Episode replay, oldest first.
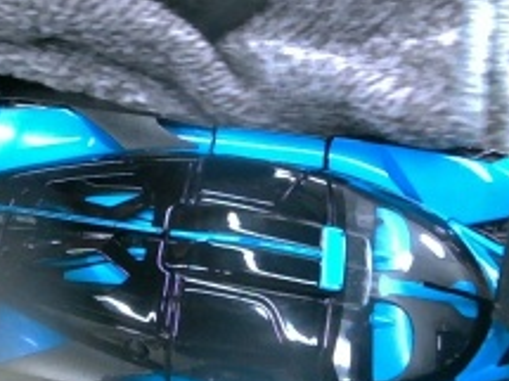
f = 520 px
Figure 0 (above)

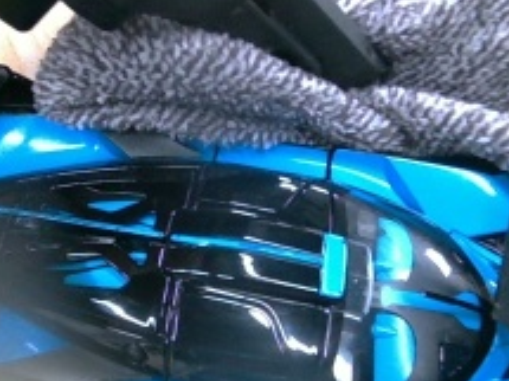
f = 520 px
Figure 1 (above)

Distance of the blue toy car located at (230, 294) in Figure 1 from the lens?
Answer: The camera sees the blue toy car located at (230, 294) in Figure 1 at a depth of 0.088 m.
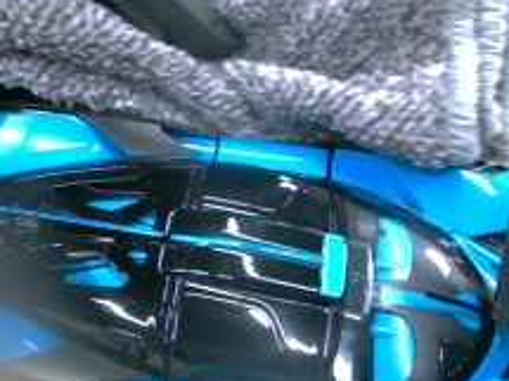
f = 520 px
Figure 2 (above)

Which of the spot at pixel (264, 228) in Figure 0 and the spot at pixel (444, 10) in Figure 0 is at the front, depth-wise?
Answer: The spot at pixel (264, 228) in Figure 0 and the spot at pixel (444, 10) in Figure 0 differ in depth, and the closer of them is the spot at pixel (264, 228) in Figure 0.
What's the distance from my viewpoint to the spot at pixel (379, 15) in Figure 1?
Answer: The distance between the lens and the spot at pixel (379, 15) in Figure 1 is 0.115 m.
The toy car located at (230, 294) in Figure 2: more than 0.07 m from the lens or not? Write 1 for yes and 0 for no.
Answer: 1
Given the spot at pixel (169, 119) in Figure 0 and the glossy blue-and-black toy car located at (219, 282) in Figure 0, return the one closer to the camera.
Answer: In the depth comparison of the spot at pixel (169, 119) in Figure 0 and the glossy blue-and-black toy car located at (219, 282) in Figure 0, the closer one is the glossy blue-and-black toy car located at (219, 282) in Figure 0.
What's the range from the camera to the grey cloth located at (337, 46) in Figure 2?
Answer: The grey cloth located at (337, 46) in Figure 2 lies at roughly 0.115 m from the camera.
